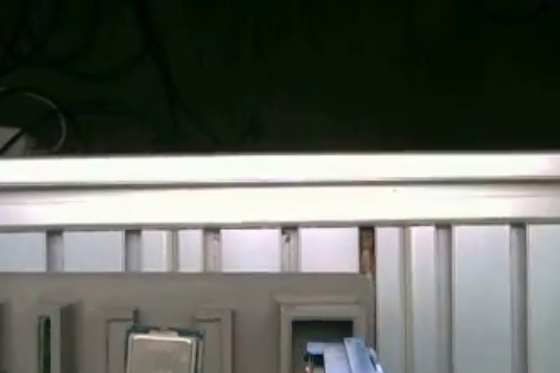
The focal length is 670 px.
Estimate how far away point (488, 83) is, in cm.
118.6
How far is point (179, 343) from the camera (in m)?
0.32
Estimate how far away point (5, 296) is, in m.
0.33
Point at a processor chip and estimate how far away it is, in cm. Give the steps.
Position in the image: (162, 355)
Opposite edges: (127, 363), (198, 368)
Span in pixels = √((198 − 127)² + (368 − 363)²) = 71 px
True span ≈ 3.4 cm
Depth = focal length × true span ÷ span in pixels = 670 × 3.4 ÷ 71 = 32.1 cm
